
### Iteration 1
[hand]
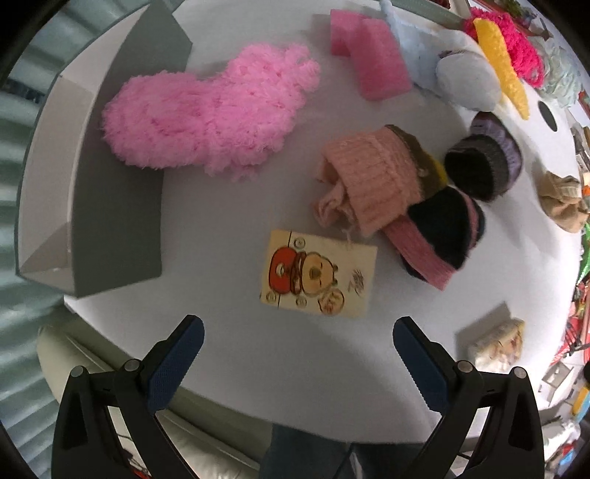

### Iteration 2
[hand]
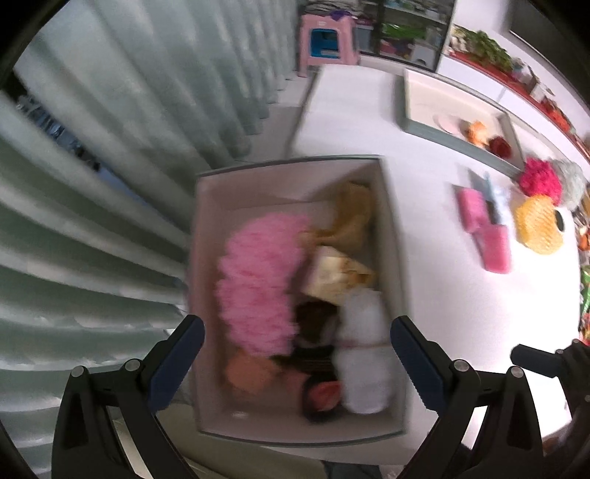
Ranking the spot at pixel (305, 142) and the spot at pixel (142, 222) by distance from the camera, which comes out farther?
Of the spot at pixel (305, 142) and the spot at pixel (142, 222), the one sitting further away is the spot at pixel (142, 222).
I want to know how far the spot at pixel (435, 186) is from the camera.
The spot at pixel (435, 186) is at a depth of 28.6 cm.
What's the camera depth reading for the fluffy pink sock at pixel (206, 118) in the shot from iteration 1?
By my estimate, the fluffy pink sock at pixel (206, 118) in the shot from iteration 1 is 12.7 cm from the camera.
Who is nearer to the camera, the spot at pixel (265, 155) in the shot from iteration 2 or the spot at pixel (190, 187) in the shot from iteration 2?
Measured from the camera, the closer of the spot at pixel (265, 155) in the shot from iteration 2 and the spot at pixel (190, 187) in the shot from iteration 2 is the spot at pixel (190, 187) in the shot from iteration 2.
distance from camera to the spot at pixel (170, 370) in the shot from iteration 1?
The estimated depth of the spot at pixel (170, 370) in the shot from iteration 1 from the camera is 6.8 cm.
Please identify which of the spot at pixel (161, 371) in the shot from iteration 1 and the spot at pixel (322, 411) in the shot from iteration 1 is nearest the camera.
Measured from the camera, the closer of the spot at pixel (161, 371) in the shot from iteration 1 and the spot at pixel (322, 411) in the shot from iteration 1 is the spot at pixel (161, 371) in the shot from iteration 1.
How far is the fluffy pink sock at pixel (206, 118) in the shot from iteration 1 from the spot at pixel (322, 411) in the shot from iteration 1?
The actual distance between the fluffy pink sock at pixel (206, 118) in the shot from iteration 1 and the spot at pixel (322, 411) in the shot from iteration 1 is close to 26.8 cm.
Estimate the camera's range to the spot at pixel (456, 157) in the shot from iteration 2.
Looking through the camera, the spot at pixel (456, 157) in the shot from iteration 2 is about 29.9 cm away.
